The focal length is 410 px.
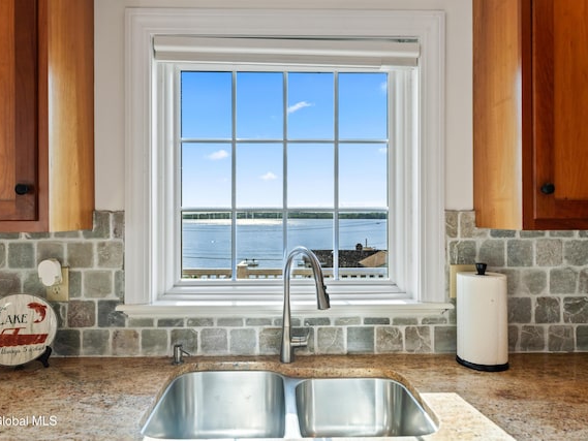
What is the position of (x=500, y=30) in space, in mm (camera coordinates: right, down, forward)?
(677, -624, 1366)

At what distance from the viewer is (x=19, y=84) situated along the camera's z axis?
115cm

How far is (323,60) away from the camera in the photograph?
154 cm

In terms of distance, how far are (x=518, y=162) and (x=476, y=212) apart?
322 mm

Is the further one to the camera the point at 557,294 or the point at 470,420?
the point at 557,294

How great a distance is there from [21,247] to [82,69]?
671 millimetres

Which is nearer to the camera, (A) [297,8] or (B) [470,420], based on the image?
(B) [470,420]

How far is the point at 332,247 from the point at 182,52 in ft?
3.11

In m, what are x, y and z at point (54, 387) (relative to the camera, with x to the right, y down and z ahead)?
(-0.73, 0.51, 1.22)

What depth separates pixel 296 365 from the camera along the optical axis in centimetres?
142

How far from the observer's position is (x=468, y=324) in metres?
1.40

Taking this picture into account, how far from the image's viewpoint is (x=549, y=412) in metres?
1.10

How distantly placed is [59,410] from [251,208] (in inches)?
36.9

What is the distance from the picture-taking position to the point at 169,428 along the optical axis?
1282 millimetres

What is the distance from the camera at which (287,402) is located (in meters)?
1.25

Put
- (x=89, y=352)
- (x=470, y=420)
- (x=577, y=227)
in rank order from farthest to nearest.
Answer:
(x=89, y=352) → (x=577, y=227) → (x=470, y=420)

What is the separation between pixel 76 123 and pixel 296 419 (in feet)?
3.85

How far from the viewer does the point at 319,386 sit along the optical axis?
53.9 inches

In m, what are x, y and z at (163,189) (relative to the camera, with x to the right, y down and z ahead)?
(-0.51, -0.12, 1.60)

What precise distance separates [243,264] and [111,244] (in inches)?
20.2

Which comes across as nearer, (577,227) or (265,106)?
(577,227)

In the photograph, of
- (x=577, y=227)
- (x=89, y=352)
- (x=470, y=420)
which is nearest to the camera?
(x=470, y=420)

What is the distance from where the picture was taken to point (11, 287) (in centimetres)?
145
